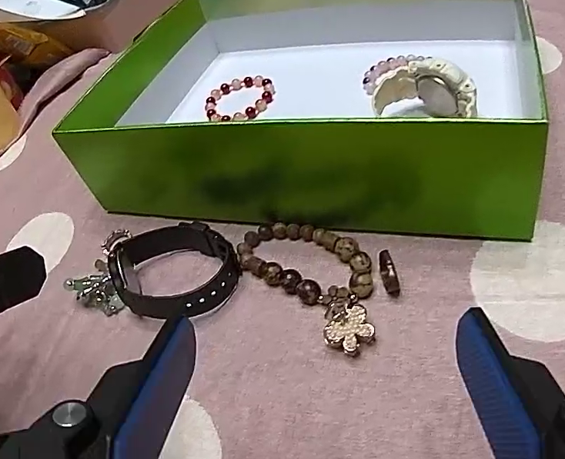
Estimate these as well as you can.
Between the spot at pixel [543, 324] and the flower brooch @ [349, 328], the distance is 8.6 centimeters.
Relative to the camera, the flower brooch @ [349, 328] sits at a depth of 19.8 centimeters.
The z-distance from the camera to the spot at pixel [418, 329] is 20.1 centimeters.
